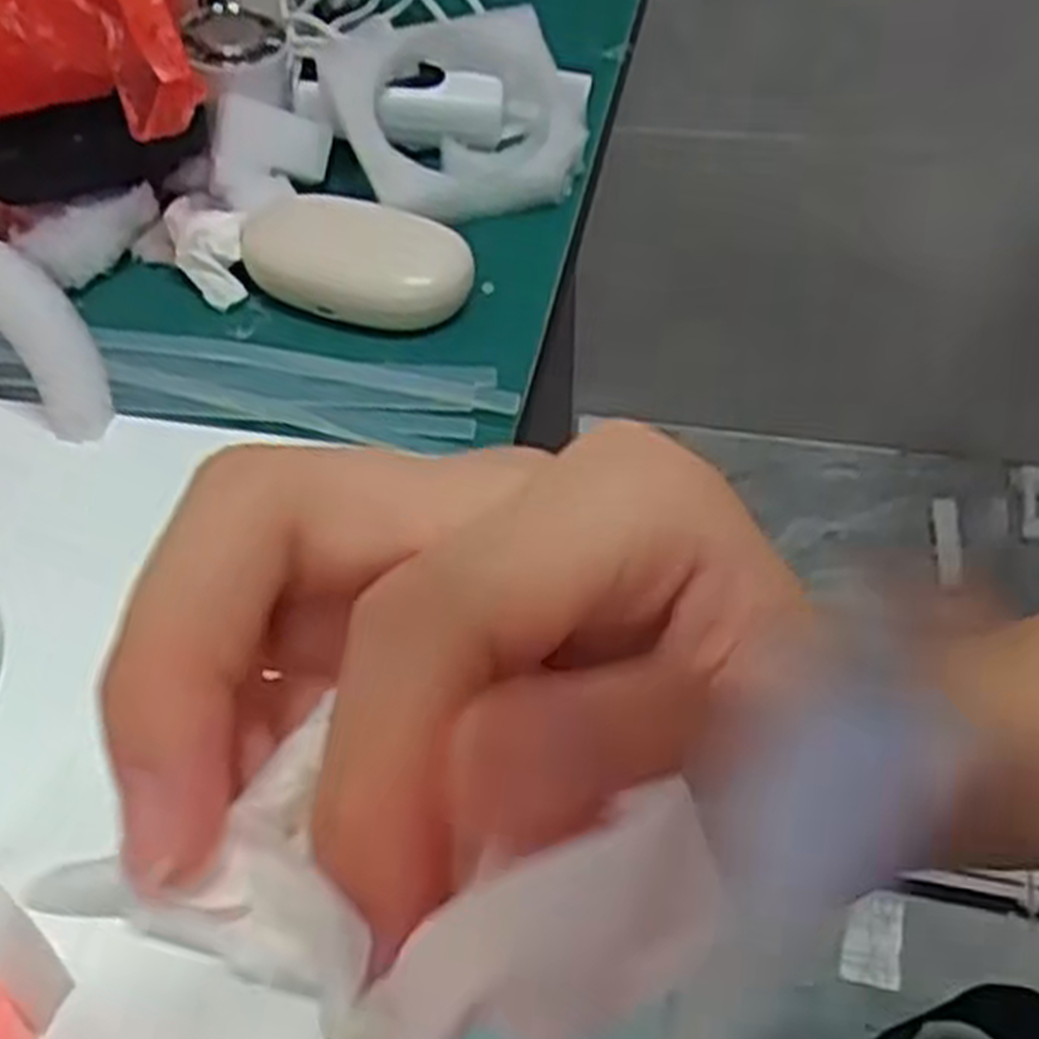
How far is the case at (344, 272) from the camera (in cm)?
50.3
